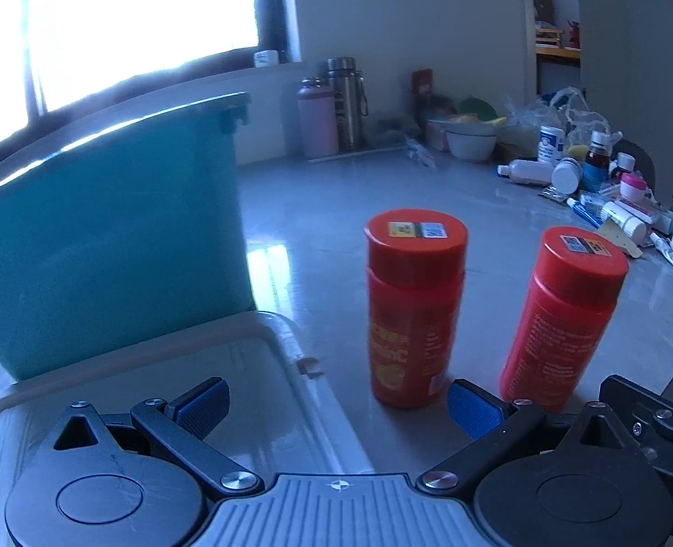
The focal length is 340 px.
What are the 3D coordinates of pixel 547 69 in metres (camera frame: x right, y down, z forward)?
(2.496, -2.525, 2.995)

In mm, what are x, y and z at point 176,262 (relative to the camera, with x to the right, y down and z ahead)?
(-115, -10, 228)

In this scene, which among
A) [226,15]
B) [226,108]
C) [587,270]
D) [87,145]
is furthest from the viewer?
[226,15]

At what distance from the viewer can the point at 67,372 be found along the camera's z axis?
212 millimetres

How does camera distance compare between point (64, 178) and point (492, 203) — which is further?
point (492, 203)

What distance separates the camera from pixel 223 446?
6.69 inches

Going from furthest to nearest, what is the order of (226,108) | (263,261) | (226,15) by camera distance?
(226,15), (263,261), (226,108)

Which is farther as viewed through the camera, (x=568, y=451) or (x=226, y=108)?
(x=226, y=108)

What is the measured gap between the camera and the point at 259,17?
0.74 meters

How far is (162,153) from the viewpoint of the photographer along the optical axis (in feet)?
0.60

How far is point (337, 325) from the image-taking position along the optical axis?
0.27 metres

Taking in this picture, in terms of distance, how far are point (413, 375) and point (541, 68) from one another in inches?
181.76

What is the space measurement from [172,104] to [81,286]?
663 mm

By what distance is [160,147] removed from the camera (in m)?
0.18

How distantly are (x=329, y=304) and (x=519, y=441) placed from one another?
0.23 meters

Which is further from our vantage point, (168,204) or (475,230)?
(475,230)

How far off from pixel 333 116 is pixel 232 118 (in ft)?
1.92

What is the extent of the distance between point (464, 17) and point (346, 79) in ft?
1.59

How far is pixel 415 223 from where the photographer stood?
15.9cm

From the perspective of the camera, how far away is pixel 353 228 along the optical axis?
1.372ft

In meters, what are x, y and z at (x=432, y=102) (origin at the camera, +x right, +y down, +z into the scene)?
(0.253, -0.463, 0.813)

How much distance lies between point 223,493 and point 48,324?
252mm

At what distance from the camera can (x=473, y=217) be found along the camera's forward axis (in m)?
0.42
